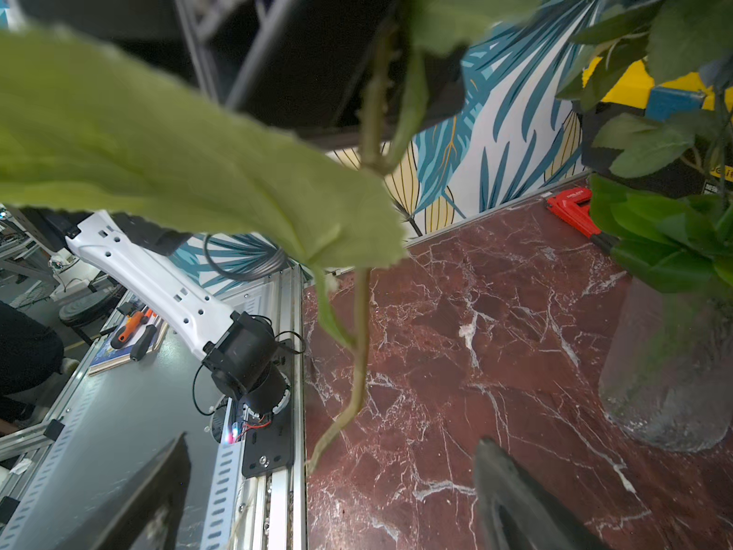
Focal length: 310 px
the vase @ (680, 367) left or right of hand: Right
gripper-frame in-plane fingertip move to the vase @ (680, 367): 26cm right / 7cm down
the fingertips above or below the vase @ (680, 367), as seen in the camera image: Below
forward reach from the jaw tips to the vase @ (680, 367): 12cm
